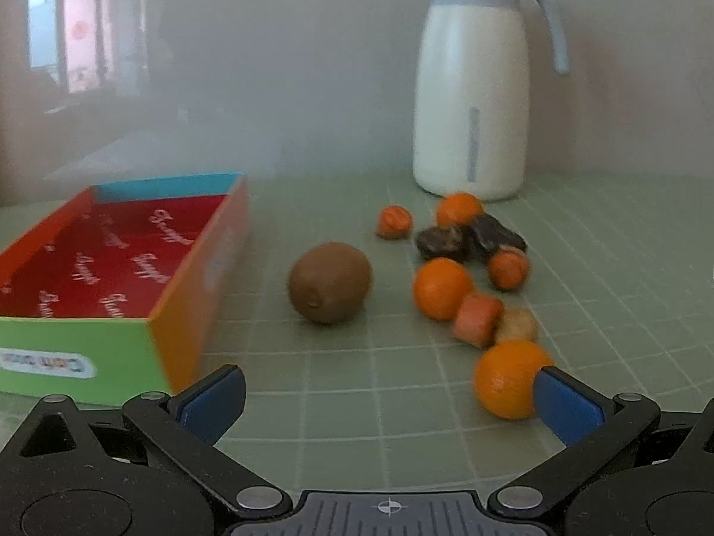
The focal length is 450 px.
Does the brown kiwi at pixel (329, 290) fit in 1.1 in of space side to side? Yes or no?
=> No.
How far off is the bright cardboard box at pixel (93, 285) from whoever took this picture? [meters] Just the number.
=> 0.304
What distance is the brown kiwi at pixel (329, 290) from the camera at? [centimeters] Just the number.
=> 25.6
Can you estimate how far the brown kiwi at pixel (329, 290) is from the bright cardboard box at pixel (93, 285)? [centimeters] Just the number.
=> 21.1
